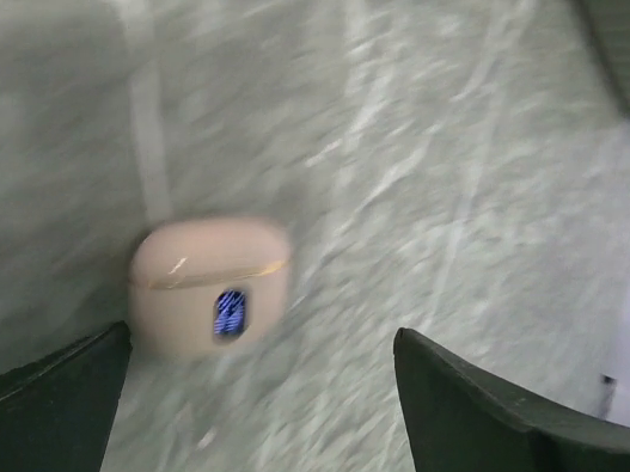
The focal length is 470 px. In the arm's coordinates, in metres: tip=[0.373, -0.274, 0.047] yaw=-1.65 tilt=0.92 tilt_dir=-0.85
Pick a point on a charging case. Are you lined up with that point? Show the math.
Charging case: at (207, 277)
Spot straight below the gripper: (245, 328)
Error right in the picture ≈ -0.014 m
Error up in the picture ≈ 0.019 m
Picture right, in the arm's axes = (cos(yaw), sin(yaw)) = (cos(-1.65), sin(-1.65)) = (-0.079, -0.997)
Picture up, in the arm's axes = (-sin(yaw), cos(yaw)) = (0.997, -0.079)
Move = error right × picture right + error up × picture up = -0.014 × (-0.079, -0.997) + 0.019 × (0.997, -0.079) = (0.020, 0.012) m
New position = tip + move = (0.373, -0.274) + (0.020, 0.012) = (0.393, -0.262) m
Length of the move = √(0.020² + 0.012²) = 0.023 m
Lined up (within 0.02 m)? 0.023 ≥ 0.02, so no
